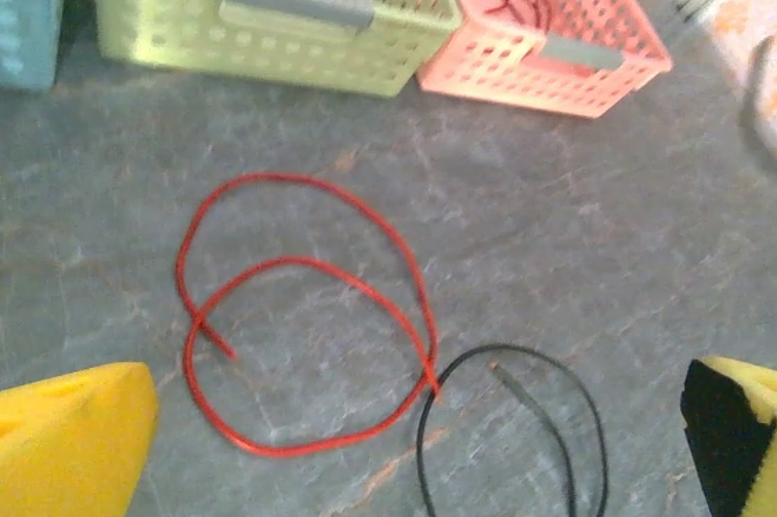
**Question:** To slide the green basket located at 174,8 toward the centre of the photo, which side of it should I push, right or left?
**Answer:** left

**Question:** Taking x to grow rightward, would the offset dx = x_centre - x_object for the green basket located at 174,8 be negative or positive?
**Answer:** positive

